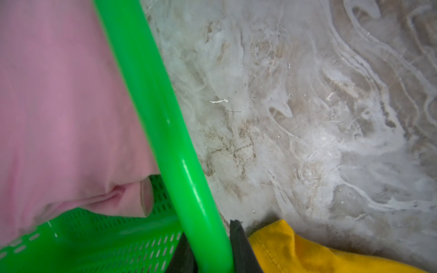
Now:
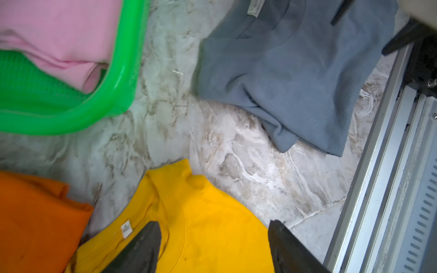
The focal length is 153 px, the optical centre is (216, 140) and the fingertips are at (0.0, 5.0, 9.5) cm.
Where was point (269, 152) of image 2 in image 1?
[411, 160]
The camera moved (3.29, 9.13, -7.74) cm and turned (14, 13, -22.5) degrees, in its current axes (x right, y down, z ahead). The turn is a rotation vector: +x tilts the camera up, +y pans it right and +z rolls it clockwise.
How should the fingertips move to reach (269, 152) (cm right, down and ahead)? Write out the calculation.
In image 1: (411, 160)
Lens distortion: small
Without the rotation = (411, 160) rotated by (-14, -13, 22.5) degrees = (330, 251)
Disparity in y = 251 − 152 = 99 px
Pixels from centre = 251 − 140 = 111 px
Depth = (focal length × move down − pixels from centre × move ahead) ÷ disparity = (153 × 9.13 − 111 × (-7.74)) ÷ 99 = (1396.89 − (-859.14)) ÷ 99 = 2256.03 ÷ 99 = 22.8 cm
Right of the camera = (x − centre x) × depth ÷ focal length = (269 − 216) × 22.8 ÷ 153 = 7.9 cm
Down from the camera = (y − centre y) × depth ÷ focal length = (152 − 140) × 22.8 ÷ 153 = 1.8 cm
Offset = (right, down, depth) − fingertips = (7.9, 1.8, 22.8) − (0.0, 5.0, 9.5) = (7.9, -3.2, 13.3) cm
If I closed now, would that point be between the fingertips? no
